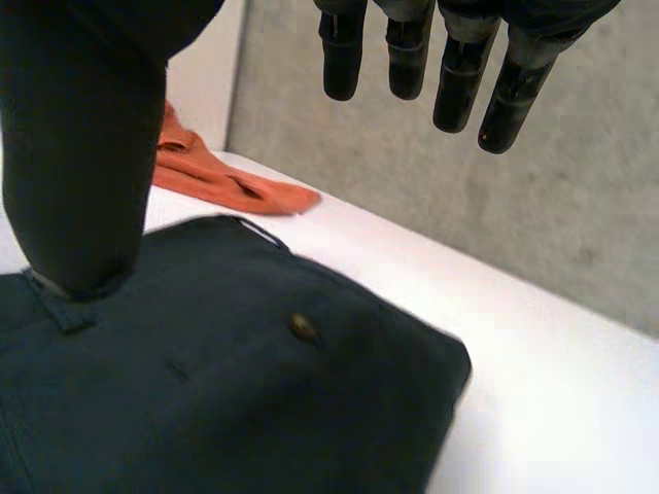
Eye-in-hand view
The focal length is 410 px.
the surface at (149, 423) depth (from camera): 18.9 cm.
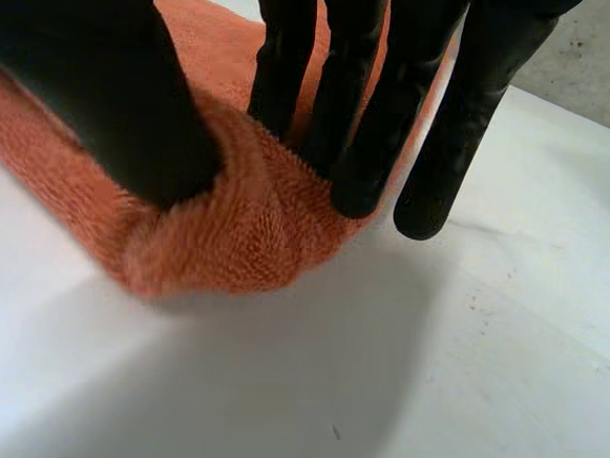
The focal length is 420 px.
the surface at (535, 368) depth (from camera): 13.9 cm.
